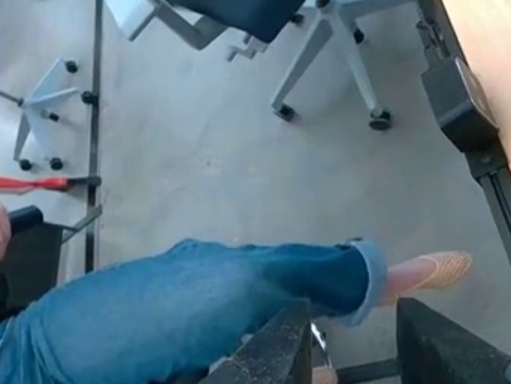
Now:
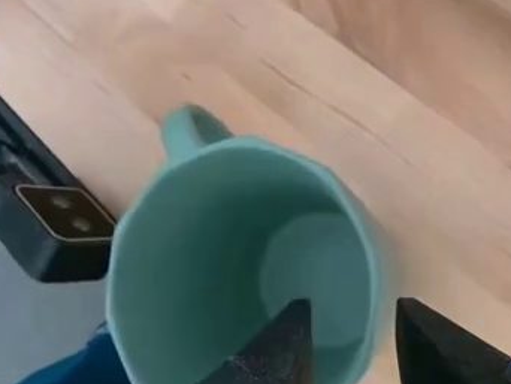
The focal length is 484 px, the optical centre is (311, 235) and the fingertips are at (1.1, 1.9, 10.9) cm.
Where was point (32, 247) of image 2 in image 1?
[450, 103]
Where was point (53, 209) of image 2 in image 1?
[470, 83]
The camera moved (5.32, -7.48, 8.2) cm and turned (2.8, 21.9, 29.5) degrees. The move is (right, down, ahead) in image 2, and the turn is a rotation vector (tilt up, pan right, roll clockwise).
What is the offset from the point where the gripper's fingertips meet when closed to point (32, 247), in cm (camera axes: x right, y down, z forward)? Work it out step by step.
Same point in image 1: (450, 103)
Lens distortion: small
With the camera's turn undone = (450, 103) rotated by (-2.8, -21.9, -29.5) degrees = (194, 125)
Disparity in x = 194 - 32 = 162 px
Pixels from centre = 194 - 311 = -117 px
Depth = (focal length * move right - pixels from centre * move ahead) / disparity = (484 * 5.32 - (-117) * 8.2) / 162 = (2574.88 - (-959.4)) / 162 = 3534.28 / 162 = 21.8 cm
Right of the camera = (x - centre x) * depth / focal length = (32 - 311) * 21.8 / 484 = -12.6 cm
Down from the camera = (y - centre y) * depth / focal length = (247 - 235) * 21.8 / 484 = 0.5 cm
From the fingertips = (right, down, depth) - fingertips = (-12.6, 0.5, 21.8) - (1.1, 1.9, 10.9) = (-13.7, -1.4, 10.9) cm
Would closing now pinch that exact spot? no
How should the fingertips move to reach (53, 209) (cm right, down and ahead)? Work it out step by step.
Same point in image 1: (470, 83)
Lens distortion: small
With the camera's turn undone = (470, 83) rotated by (-2.8, -21.9, -29.5) degrees = (201, 100)
Disparity in x = 201 - 53 = 148 px
Pixels from centre = 201 - 311 = -110 px
Depth = (focal length * move right - pixels from centre * move ahead) / disparity = (484 * 5.32 - (-110) * 8.2) / 148 = (2574.88 - (-902)) / 148 = 3476.88 / 148 = 23.5 cm
Right of the camera = (x - centre x) * depth / focal length = (53 - 311) * 23.5 / 484 = -12.5 cm
Down from the camera = (y - centre y) * depth / focal length = (209 - 235) * 23.5 / 484 = -1.3 cm
From the fingertips = (right, down, depth) - fingertips = (-12.5, -1.3, 23.5) - (1.1, 1.9, 10.9) = (-13.6, -3.2, 12.6) cm
Would closing now pinch that exact spot? no
